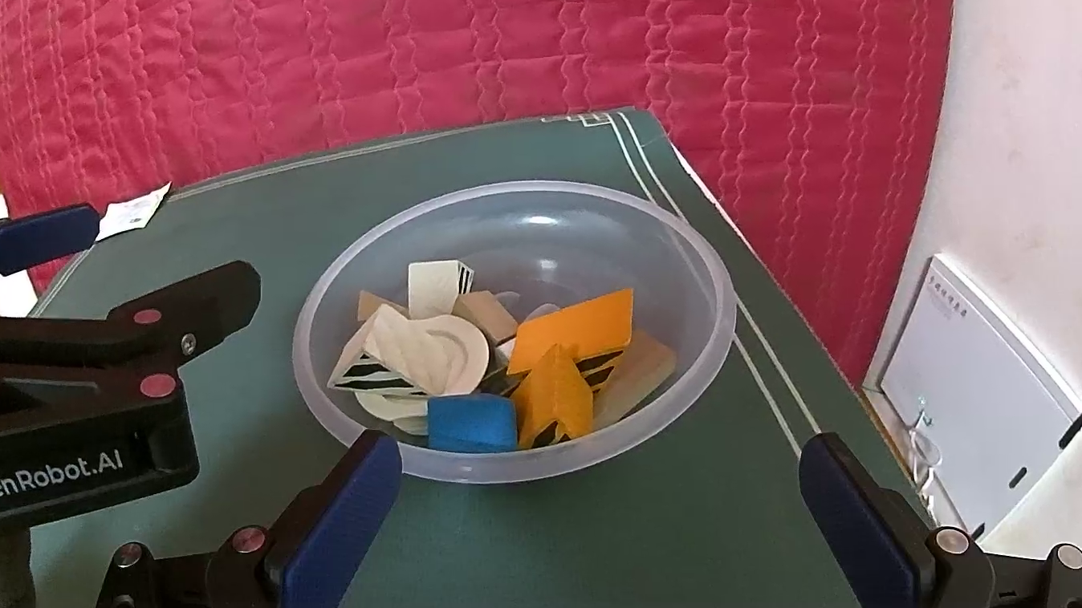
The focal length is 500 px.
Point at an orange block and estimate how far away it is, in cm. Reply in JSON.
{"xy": [554, 399], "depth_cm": 17.0}
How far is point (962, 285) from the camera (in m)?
0.646
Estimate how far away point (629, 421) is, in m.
0.174
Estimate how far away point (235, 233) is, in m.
0.374
